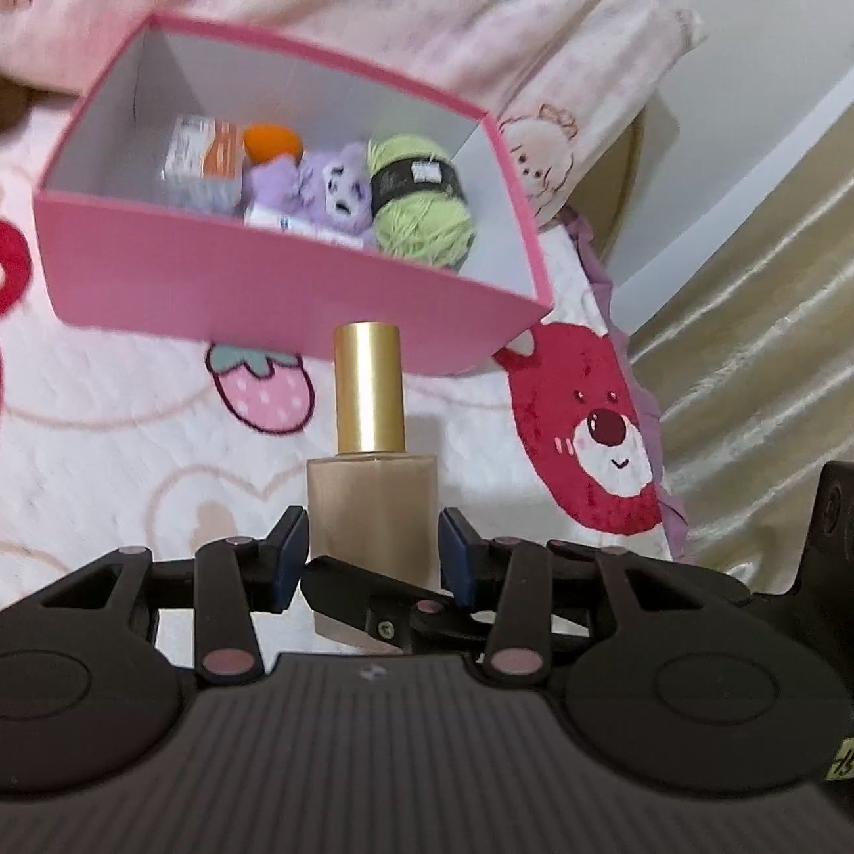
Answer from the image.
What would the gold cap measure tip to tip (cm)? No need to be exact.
Around 4 cm.
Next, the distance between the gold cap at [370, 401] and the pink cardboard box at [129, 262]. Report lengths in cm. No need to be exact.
Around 14 cm.
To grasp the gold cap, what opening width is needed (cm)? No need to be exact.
Around 2 cm.
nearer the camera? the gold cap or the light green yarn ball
The gold cap.
